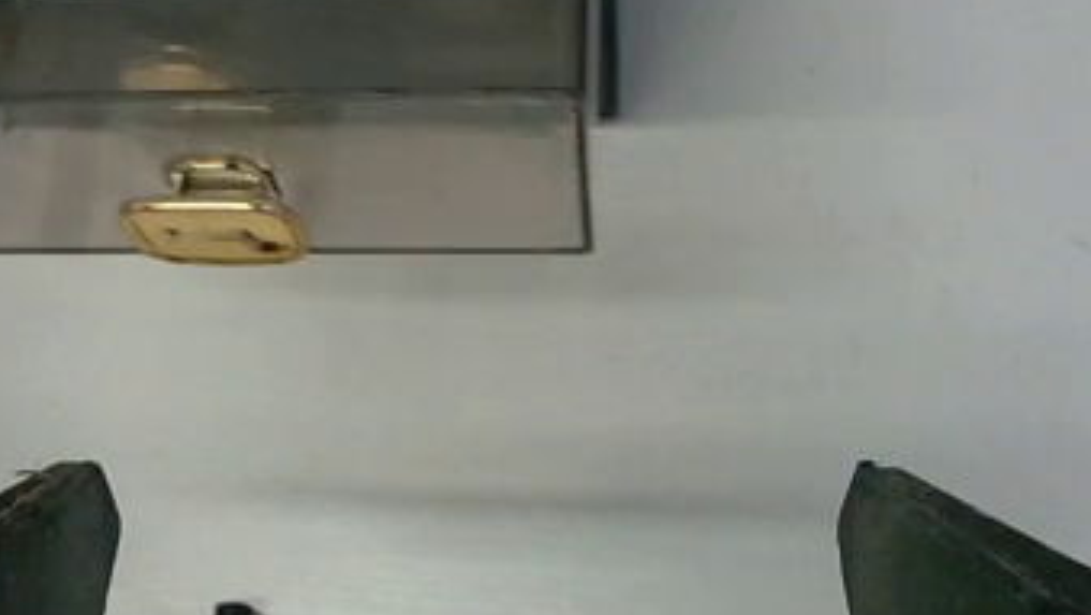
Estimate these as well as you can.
Can I get the width of the gold drawer knob at (226, 214)? Tell me briefly. Maybe 4 cm.
Estimate the distance from the camera to the gold drawer knob at (226, 214). Tell me briefly. About 26 cm.
